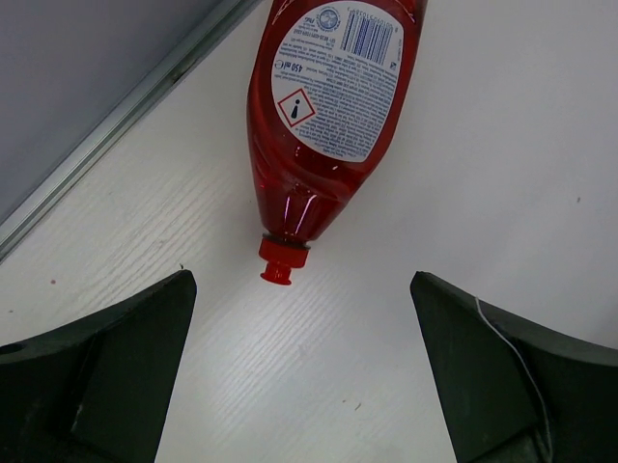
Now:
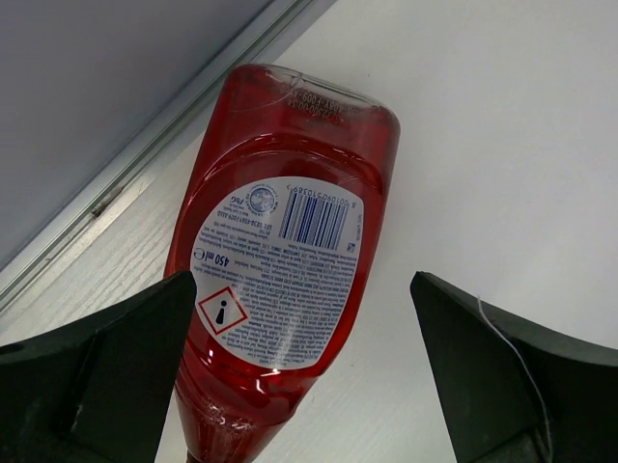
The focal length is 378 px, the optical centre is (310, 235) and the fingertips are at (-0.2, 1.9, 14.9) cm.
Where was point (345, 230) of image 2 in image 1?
[389, 49]
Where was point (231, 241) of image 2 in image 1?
[304, 52]
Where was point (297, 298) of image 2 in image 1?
[353, 100]
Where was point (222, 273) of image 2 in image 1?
[297, 78]
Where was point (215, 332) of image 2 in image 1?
[290, 125]
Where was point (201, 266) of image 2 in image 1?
[280, 74]
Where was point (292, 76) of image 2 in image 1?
out of view
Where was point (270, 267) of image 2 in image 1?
[333, 73]
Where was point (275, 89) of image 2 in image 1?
out of view
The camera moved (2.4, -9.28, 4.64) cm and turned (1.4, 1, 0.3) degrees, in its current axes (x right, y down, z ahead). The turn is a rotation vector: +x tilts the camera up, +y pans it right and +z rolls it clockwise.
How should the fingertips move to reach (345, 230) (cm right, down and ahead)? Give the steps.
Same point in image 1: (389, 49)
Lens distortion: small
Without the rotation = (389, 49) rotated by (-1.4, -1, -0.3) degrees = (380, 61)
Parallax in y = 61 - 230 = -169 px
Pixels from centre = 61 - 235 = -174 px
Depth = (focal length * move down - pixels from centre * move ahead) / parallax = (378 * (-9.28) - (-174) * 4.64) / (-169) = (-3507.84 - (-807.36)) / (-169) = -2700.48 / (-169) = 16.0 cm
Right of the camera = (x - centre x) * depth / focal length = (345 - 310) * 16.0 / 378 = 1.5 cm
Down from the camera = (y - centre y) * depth / focal length = (230 - 235) * 16.0 / 378 = -0.2 cm
From the fingertips = (right, down, depth) - fingertips = (1.5, -0.2, 16.0) - (-0.2, 1.9, 14.9) = (1.7, -2.1, 1.1) cm
Is that point where the fingertips would close? no
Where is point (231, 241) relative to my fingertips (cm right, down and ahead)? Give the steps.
Same point in image 1: (304, 52)
Lens distortion: small
Without the rotation = (304, 52) rotated by (-1.4, -1, -0.3) degrees = (297, 63)
Parallax in y = 63 - 241 = -178 px
Pixels from centre = 63 - 235 = -172 px
Depth = (focal length * move down - pixels from centre * move ahead) / parallax = (378 * (-9.28) - (-172) * 4.64) / (-178) = (-3507.84 - (-798.08)) / (-178) = -2709.76 / (-178) = 15.2 cm
Right of the camera = (x - centre x) * depth / focal length = (231 - 310) * 15.2 / 378 = -3.2 cm
Down from the camera = (y - centre y) * depth / focal length = (241 - 235) * 15.2 / 378 = 0.2 cm
From the fingertips = (right, down, depth) - fingertips = (-3.2, 0.2, 15.2) - (-0.2, 1.9, 14.9) = (-3.0, -1.7, 0.3) cm
Is that point where the fingertips would close? maybe
